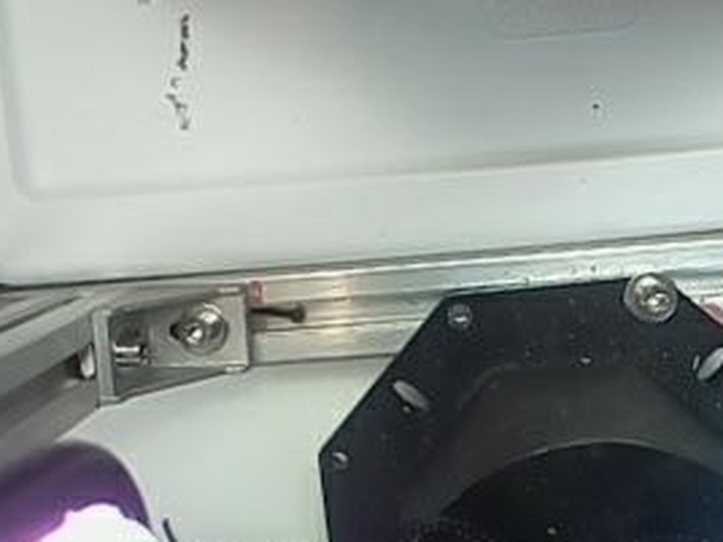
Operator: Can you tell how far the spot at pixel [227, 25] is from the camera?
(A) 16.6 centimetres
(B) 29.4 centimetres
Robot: (B)
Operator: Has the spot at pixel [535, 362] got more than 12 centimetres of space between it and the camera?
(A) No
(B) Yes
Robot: (B)
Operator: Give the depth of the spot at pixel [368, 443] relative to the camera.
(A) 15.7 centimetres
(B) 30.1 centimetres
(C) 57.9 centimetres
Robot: (B)
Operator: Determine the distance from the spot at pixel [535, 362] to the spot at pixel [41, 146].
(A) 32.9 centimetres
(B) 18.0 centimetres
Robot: (B)
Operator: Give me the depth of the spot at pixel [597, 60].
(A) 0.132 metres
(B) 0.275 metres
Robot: (B)
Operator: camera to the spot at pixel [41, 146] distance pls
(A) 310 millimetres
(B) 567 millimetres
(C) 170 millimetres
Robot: (A)
